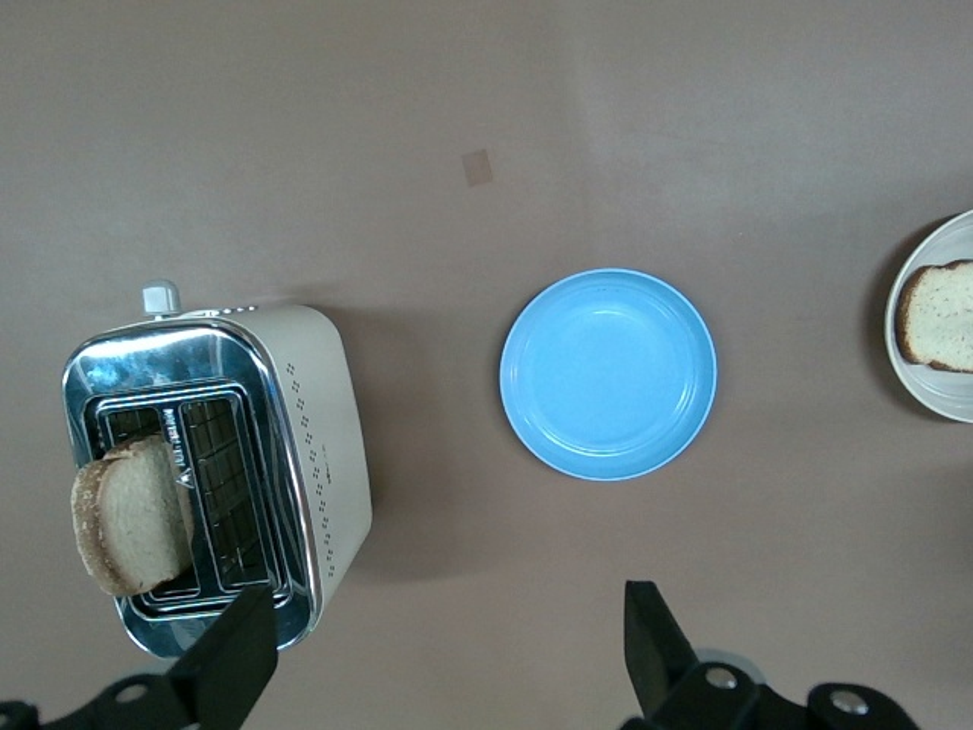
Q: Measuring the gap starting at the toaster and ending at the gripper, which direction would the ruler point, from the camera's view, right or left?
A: Right.
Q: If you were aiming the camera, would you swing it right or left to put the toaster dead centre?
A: Left.
